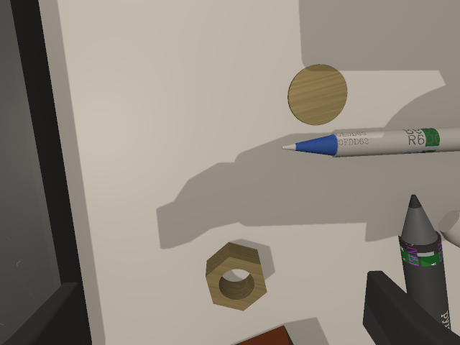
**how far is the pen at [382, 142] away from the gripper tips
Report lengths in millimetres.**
Around 89 mm to the pen at [382, 142].

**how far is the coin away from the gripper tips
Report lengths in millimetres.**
Around 90 mm to the coin.

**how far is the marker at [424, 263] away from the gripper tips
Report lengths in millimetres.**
Around 95 mm to the marker at [424, 263].

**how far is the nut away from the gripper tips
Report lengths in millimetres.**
Around 49 mm to the nut.

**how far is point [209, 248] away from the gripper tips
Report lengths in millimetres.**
Around 49 mm to point [209, 248].

